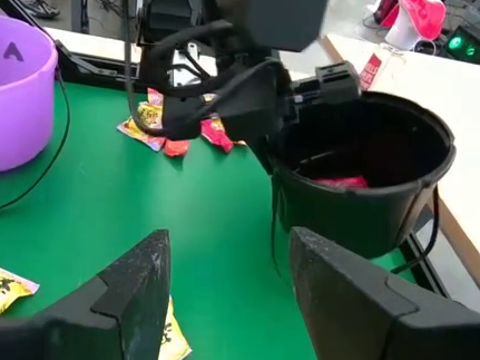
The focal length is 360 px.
What's the distance between the gripper's fingertips and the black bucket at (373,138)?
A: 22.8 cm
B: 34.4 cm
B: 34.4 cm
